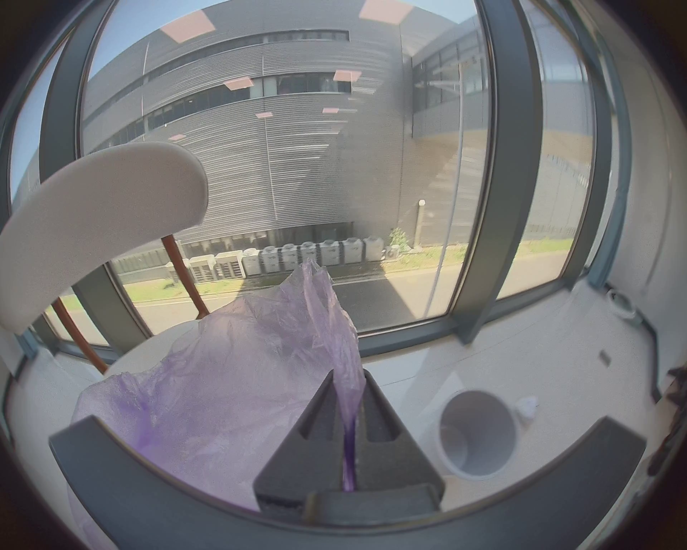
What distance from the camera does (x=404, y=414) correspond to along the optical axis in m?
0.520

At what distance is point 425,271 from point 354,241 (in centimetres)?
31.8

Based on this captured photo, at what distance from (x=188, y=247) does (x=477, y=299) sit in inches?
41.03

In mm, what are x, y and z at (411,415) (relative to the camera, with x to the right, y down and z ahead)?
(230, 473, 513)

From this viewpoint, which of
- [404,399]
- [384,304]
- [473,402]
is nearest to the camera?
[473,402]

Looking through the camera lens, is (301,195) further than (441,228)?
No

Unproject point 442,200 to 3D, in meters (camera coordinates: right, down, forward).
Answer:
(0.329, -0.248, 0.545)

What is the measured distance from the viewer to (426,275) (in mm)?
695

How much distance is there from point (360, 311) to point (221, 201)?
0.608m

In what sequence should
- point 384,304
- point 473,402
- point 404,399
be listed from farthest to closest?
point 384,304, point 404,399, point 473,402

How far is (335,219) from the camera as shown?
526 millimetres

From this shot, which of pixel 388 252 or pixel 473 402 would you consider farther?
pixel 388 252

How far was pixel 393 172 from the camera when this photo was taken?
478 millimetres

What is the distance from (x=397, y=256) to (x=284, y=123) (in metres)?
0.524

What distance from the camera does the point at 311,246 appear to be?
557 millimetres

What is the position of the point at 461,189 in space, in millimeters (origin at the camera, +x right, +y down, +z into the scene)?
(402, -291, 532)

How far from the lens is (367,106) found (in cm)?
37.2

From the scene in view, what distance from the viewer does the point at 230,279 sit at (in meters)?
0.558

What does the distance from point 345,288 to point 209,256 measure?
46.6 cm

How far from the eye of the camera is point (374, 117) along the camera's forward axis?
38.8 cm

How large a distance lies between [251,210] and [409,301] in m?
0.665

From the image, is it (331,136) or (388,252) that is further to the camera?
(388,252)

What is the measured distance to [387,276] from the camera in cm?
66.7
